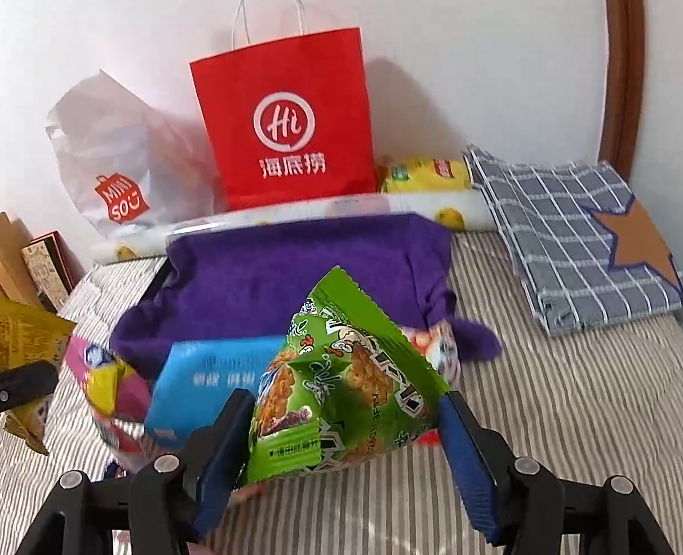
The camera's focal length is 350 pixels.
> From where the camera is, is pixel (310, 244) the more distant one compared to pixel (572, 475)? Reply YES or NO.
YES
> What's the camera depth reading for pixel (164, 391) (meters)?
around 0.230 m
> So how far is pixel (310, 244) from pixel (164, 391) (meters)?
around 0.272 m
